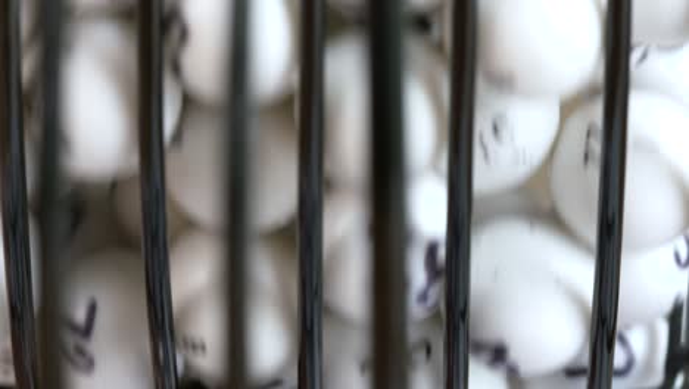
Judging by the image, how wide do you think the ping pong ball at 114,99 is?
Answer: 1.6 in
